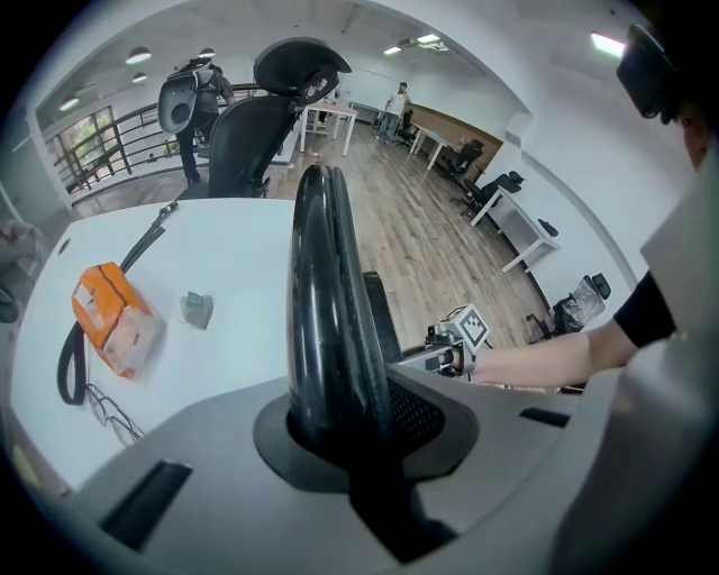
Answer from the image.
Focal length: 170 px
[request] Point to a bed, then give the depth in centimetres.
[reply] There isn't a bed in this view.
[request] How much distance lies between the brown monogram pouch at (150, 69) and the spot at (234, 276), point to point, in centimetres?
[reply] I'd need a view that shows the brown monogram pouch, and this one doesn't.
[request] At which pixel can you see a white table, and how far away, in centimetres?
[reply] (214, 257), 23.6 cm
